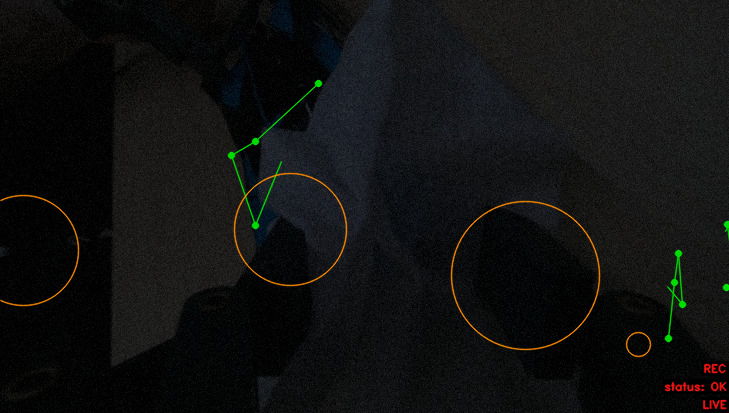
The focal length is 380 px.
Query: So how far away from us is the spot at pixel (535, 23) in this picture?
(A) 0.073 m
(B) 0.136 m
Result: (B) 0.136 m
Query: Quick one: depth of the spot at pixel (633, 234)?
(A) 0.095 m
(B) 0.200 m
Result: (A) 0.095 m
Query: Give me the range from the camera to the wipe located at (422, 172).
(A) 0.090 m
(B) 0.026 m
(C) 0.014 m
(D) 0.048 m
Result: (A) 0.090 m
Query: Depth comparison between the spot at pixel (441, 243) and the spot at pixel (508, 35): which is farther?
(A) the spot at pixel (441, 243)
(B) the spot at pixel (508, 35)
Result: (B) the spot at pixel (508, 35)
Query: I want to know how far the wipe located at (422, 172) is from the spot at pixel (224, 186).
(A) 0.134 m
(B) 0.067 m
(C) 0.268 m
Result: (A) 0.134 m
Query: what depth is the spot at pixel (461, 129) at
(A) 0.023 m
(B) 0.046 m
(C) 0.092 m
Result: (C) 0.092 m
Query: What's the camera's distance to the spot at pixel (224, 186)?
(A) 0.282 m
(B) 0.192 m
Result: (B) 0.192 m
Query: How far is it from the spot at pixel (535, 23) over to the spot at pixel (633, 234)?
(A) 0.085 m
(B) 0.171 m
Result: (A) 0.085 m
